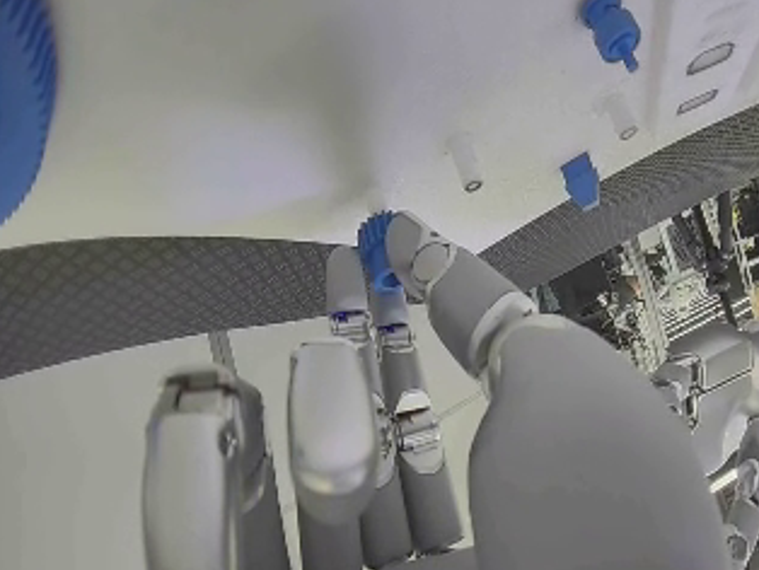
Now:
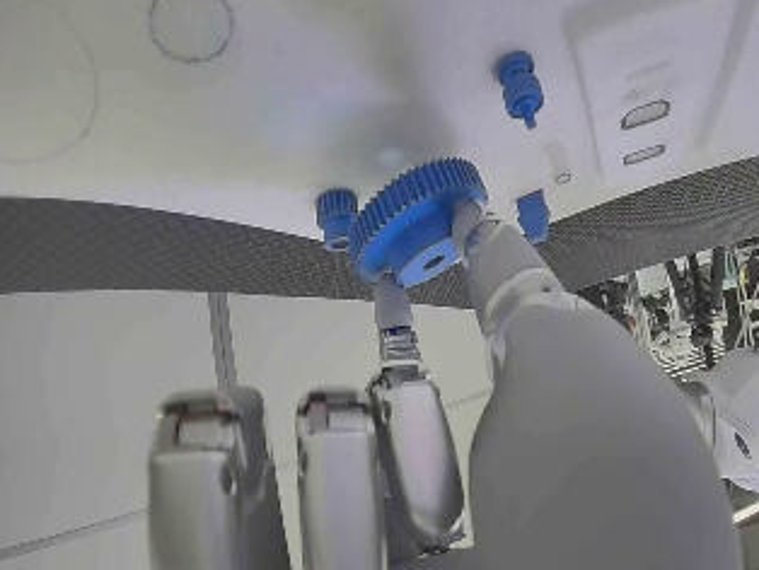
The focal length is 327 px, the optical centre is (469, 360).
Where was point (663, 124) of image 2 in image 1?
[722, 68]
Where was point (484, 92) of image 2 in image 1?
[565, 37]
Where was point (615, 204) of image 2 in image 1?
[650, 159]
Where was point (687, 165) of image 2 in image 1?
[730, 108]
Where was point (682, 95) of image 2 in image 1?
[746, 37]
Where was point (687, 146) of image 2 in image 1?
[736, 89]
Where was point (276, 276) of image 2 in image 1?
[294, 297]
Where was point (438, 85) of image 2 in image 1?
[516, 27]
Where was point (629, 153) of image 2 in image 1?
[685, 101]
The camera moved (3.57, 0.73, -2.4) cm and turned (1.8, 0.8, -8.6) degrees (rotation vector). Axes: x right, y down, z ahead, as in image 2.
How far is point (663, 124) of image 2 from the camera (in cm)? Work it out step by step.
Same point in image 1: (722, 68)
Lens distortion: too large to triangulate
Depth by eye ≈ 13.1 cm
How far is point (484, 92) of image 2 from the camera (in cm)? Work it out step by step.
Same point in image 1: (565, 37)
Lens distortion: too large to triangulate
Depth by eye ≈ 11.3 cm
